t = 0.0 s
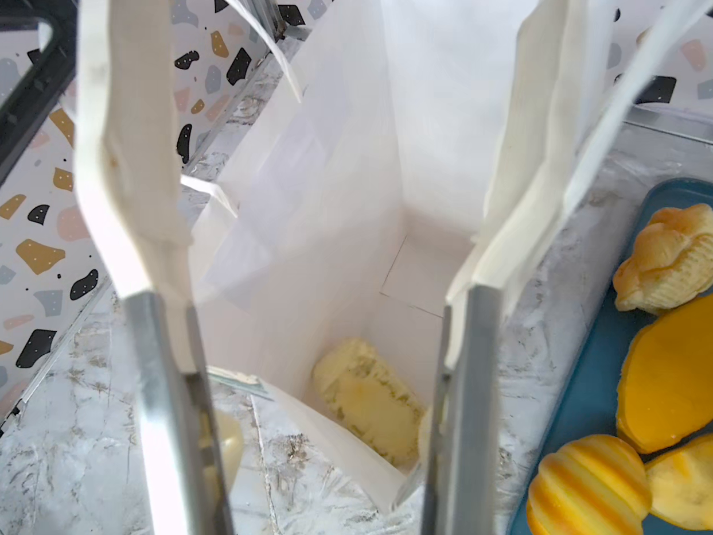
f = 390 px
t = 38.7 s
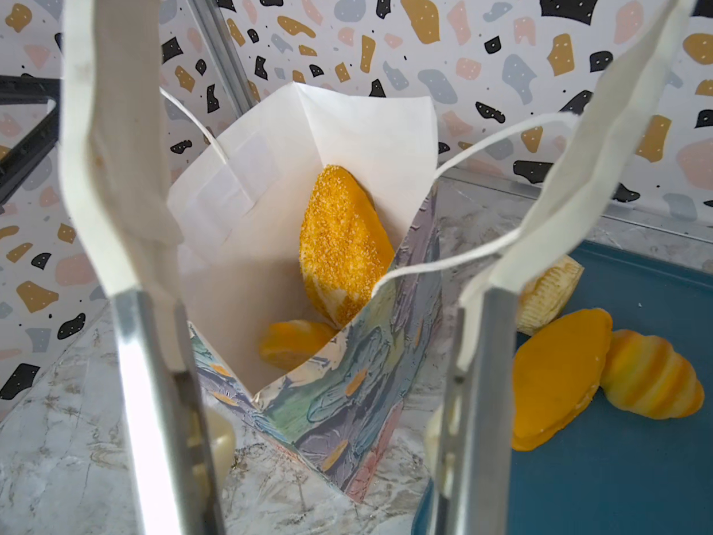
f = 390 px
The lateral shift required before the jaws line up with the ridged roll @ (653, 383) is 11 inches right.
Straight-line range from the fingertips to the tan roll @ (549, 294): 13 inches.
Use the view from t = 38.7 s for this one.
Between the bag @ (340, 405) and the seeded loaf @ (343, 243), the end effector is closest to the bag.
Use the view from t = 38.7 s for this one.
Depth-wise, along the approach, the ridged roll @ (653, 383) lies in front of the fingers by 8 inches.
